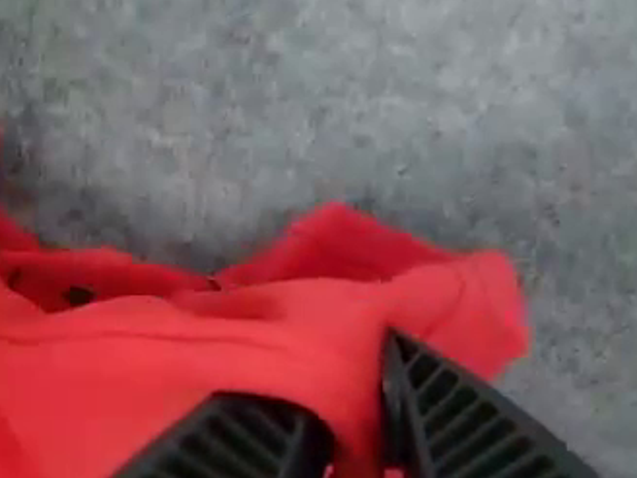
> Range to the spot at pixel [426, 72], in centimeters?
About 33.1 centimeters.
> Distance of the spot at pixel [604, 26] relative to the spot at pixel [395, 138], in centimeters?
Close to 10.3 centimeters.
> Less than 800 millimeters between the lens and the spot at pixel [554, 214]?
Yes
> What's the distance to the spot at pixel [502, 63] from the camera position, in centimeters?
Roughly 33.6 centimeters.
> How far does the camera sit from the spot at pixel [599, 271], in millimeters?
Approximately 333 millimeters.
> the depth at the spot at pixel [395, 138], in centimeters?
32.6 centimeters, roughly.
